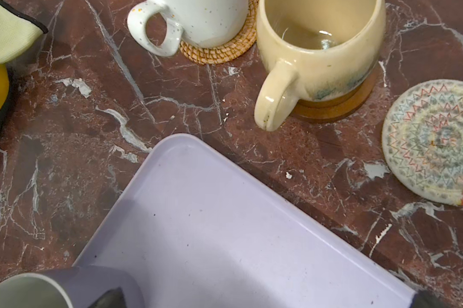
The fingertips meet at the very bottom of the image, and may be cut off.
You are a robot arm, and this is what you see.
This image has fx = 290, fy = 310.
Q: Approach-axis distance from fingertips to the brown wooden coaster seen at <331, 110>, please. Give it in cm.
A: 19 cm
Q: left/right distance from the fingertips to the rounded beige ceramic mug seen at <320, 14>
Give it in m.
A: 0.05 m to the right
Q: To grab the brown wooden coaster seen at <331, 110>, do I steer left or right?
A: right
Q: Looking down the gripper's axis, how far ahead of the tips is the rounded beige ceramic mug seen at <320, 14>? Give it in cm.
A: 22 cm
